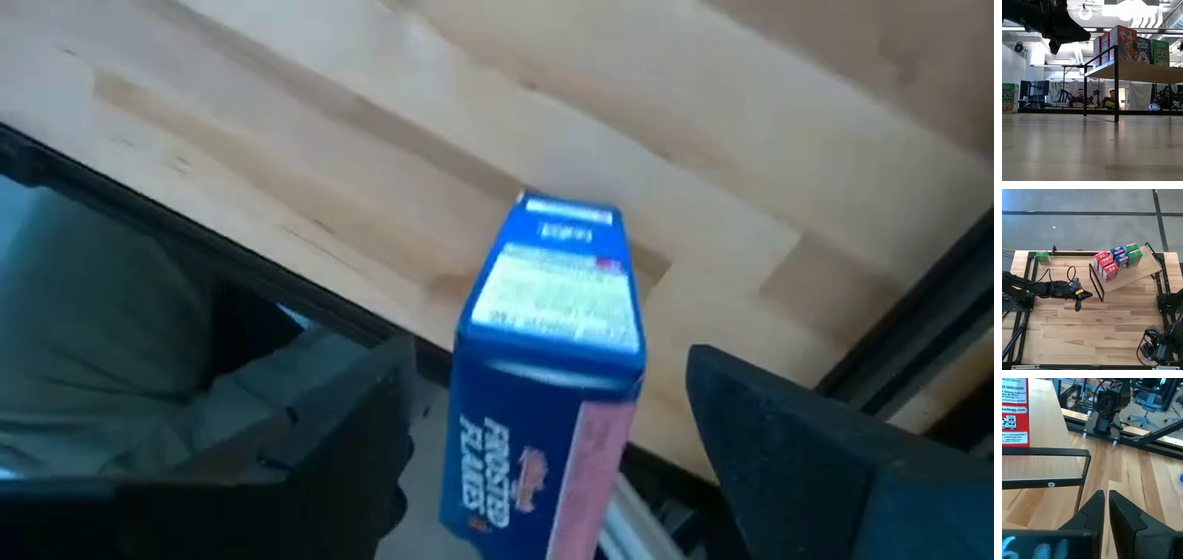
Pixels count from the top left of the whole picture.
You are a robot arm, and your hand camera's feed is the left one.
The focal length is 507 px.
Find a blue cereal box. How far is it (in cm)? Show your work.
Position in the image: (554, 342)
Opposite edges: (452, 368), (641, 391)
Span in pixels = √((641 - 452)² + (391 - 368)²) = 190 px
Actual span ≈ 4.1 cm
Distance from the camera = focal length · actual span / span in pixels = 507 · 4.1 / 190 = 10.9 cm
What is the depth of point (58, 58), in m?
0.228
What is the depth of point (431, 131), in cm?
21.3
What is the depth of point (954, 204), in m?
0.192
